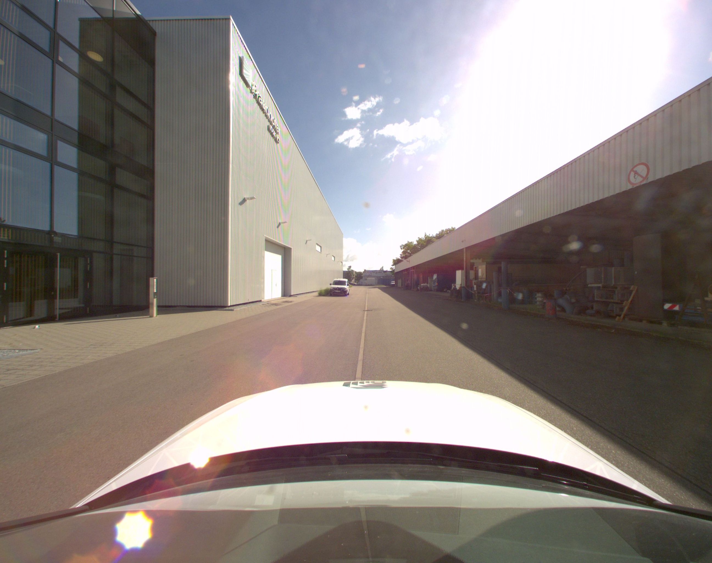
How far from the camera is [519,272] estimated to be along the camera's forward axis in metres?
21.0

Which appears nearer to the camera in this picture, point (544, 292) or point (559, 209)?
point (559, 209)

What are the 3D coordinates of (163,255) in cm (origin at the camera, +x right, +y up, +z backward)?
(-991, 120, -1338)

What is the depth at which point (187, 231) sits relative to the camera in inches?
524

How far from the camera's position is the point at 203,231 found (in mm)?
13323

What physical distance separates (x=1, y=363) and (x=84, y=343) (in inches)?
59.7

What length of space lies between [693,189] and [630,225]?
7081mm

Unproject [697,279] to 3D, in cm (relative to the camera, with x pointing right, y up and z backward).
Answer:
(808, 1, -639)

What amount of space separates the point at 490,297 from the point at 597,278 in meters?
6.72

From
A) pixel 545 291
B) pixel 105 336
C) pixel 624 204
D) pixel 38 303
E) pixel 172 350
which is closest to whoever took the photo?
pixel 172 350

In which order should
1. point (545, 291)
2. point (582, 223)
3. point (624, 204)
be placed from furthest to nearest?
point (582, 223)
point (545, 291)
point (624, 204)

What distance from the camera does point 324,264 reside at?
42.4 m

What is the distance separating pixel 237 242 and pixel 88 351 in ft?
31.3

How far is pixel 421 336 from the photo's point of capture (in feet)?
23.5

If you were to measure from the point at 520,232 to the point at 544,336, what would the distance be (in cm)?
1605

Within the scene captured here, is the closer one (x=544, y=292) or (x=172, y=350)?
(x=172, y=350)

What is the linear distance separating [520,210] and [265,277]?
16.6 metres

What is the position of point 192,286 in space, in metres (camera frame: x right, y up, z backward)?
(-8.45, -0.30, -13.33)

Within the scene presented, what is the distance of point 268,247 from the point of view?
20.4 m

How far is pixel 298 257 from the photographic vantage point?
26.4 m

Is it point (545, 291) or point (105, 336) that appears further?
point (545, 291)

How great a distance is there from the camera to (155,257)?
13.4m

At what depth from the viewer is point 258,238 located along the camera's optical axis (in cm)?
1690
